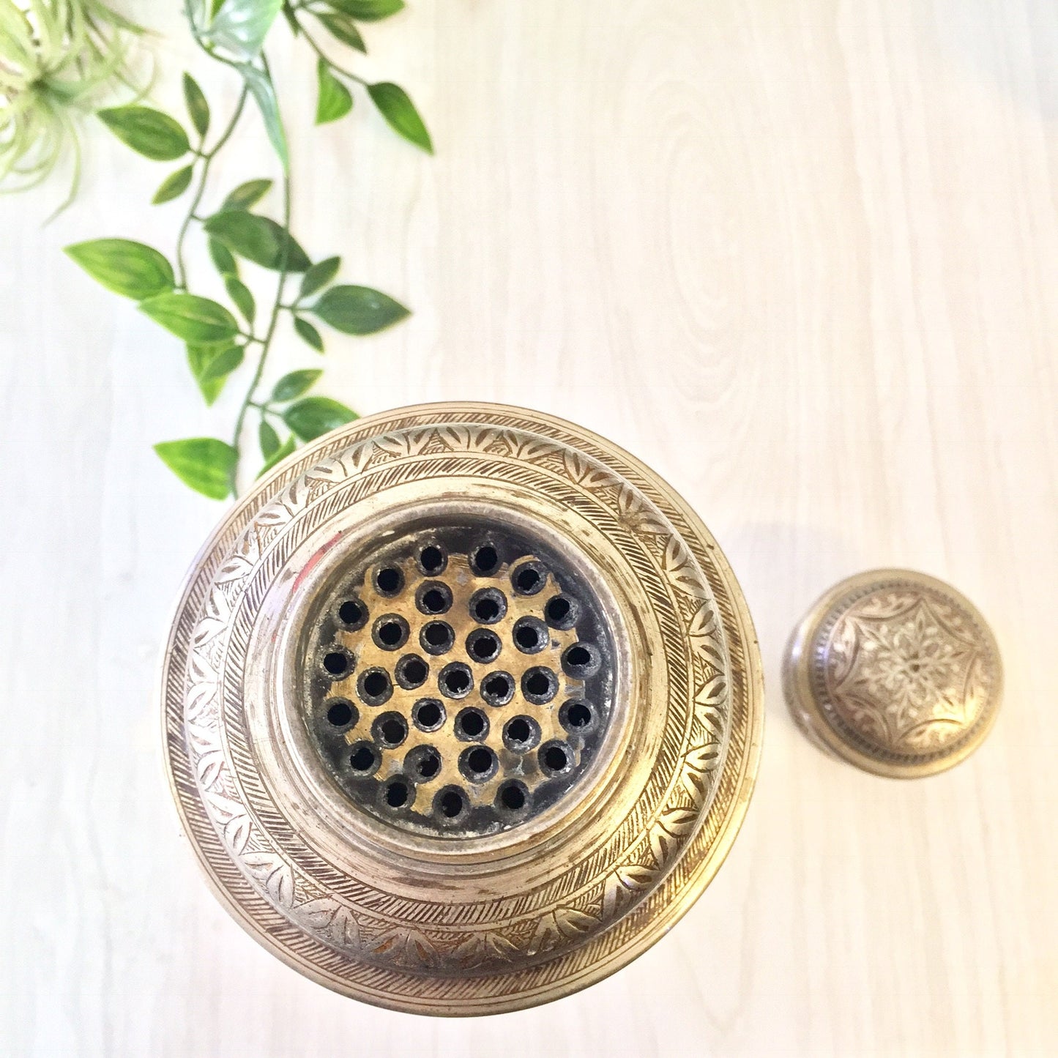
- How wide does the engraved lid measure (centimetres)? Round it. Tell me briefly.
- My estimate is 5 cm.
- I'm curious how long the green leaf at pixel (124, 266) is. Measure in centimetres. Round it. Tell me briefly.
- Around 3 cm, longest side.
- depth from camera for the engraved lid
Measure in centimetres. Round it. Tell me briefly.
- Estimated at 36 cm.
